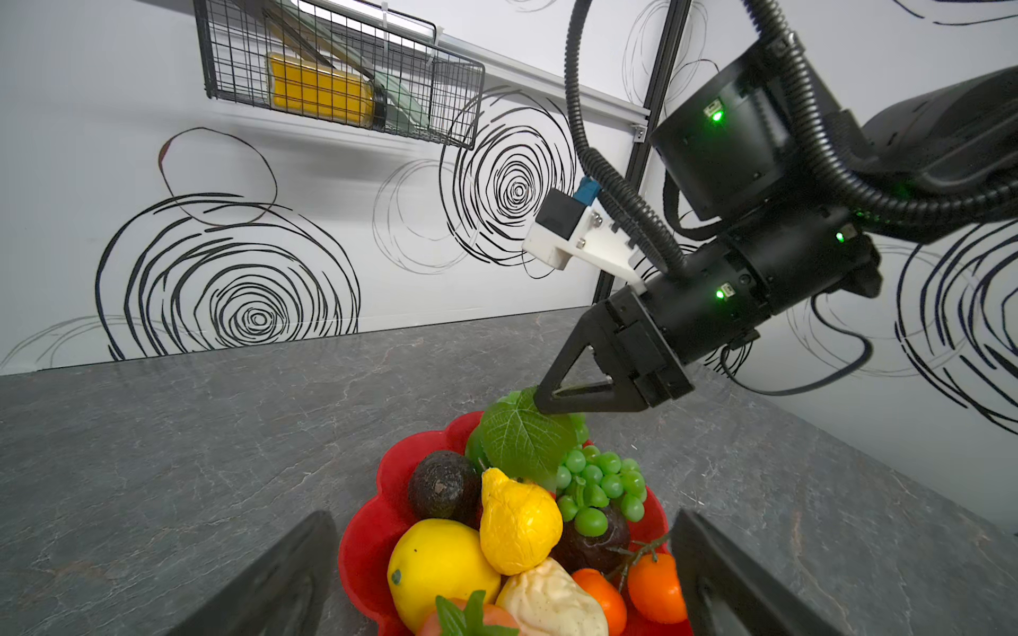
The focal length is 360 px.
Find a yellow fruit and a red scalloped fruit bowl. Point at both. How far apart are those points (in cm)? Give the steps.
Yellow fruit: pixel (436, 562), depth ≈ 21.9 cm
Red scalloped fruit bowl: pixel (383, 520), depth ≈ 27.4 cm
Difference in the image plane ≈ 5.2 cm
Depth difference = 27.4 - 21.9 = 5.5 cm
Straight-line distance = sqrt(difference in the image plane^2 + depth difference^2) = sqrt(5.2^2 + 5.5^2) = 7.6 cm
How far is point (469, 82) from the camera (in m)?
0.573
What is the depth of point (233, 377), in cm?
45.1
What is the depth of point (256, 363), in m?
0.485
